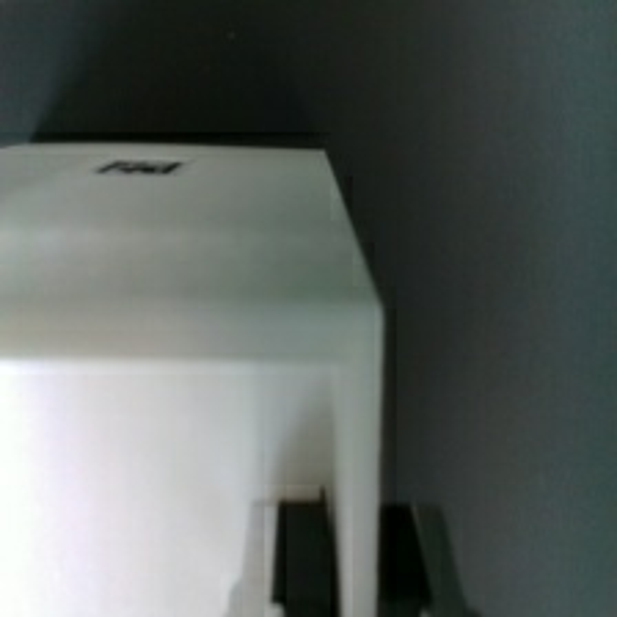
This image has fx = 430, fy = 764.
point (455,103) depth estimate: 170 millimetres
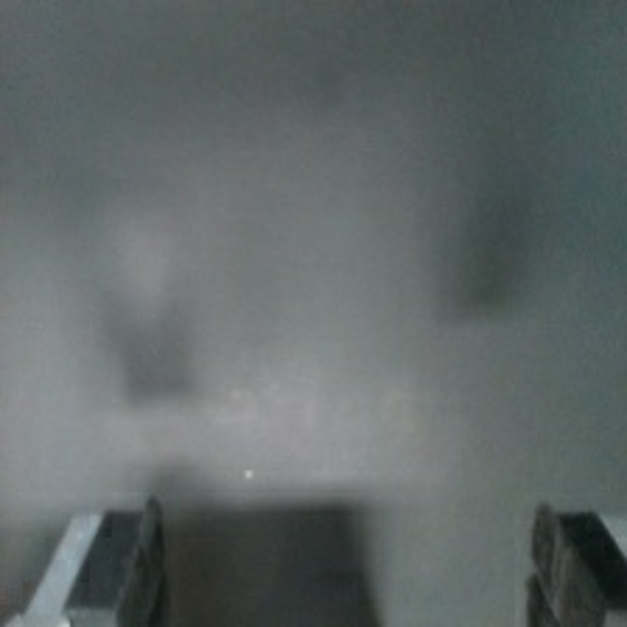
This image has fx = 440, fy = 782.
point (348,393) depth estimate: 102 millimetres
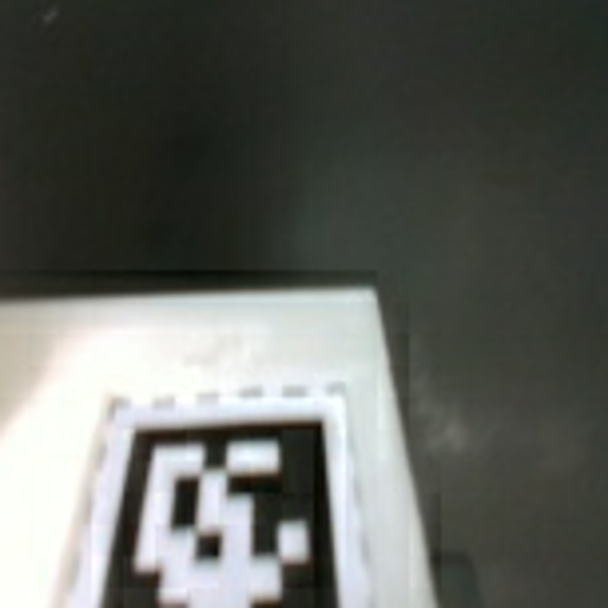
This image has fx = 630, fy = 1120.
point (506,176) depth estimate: 139 millimetres
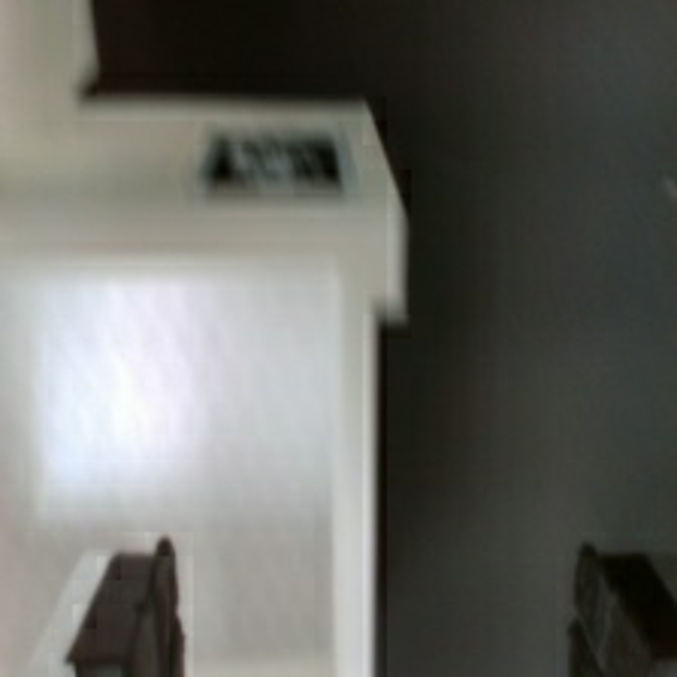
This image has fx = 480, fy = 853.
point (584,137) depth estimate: 109 millimetres
